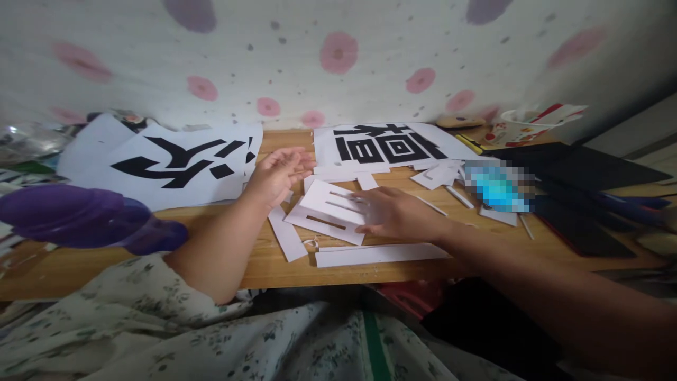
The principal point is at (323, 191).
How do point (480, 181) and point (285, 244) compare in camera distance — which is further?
point (480, 181)

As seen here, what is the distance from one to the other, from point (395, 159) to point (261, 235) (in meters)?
0.391

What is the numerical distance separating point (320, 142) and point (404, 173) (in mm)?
273

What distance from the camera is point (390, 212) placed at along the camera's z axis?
0.225 metres

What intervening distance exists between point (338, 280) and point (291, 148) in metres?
0.267

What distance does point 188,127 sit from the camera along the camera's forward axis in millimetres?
545

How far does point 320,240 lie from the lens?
0.279 m

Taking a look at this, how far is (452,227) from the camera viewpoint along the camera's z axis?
202mm

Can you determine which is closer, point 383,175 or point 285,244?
point 285,244

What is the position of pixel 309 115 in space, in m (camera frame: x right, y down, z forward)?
(-0.044, -0.325, 0.540)

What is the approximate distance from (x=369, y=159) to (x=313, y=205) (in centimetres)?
27.6

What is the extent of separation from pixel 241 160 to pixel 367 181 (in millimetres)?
334

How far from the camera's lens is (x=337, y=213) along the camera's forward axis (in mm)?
247

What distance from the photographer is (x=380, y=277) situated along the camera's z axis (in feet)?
0.781

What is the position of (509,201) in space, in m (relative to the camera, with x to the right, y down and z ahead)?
(0.360, 0.026, 0.322)

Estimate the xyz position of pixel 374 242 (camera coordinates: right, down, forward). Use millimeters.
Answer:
(83, 112, 272)

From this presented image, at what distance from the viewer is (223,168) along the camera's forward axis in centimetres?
41.9

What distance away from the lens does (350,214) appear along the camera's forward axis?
0.250m

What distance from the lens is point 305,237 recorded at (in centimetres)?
28.2

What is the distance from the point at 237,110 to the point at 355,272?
62.9 cm
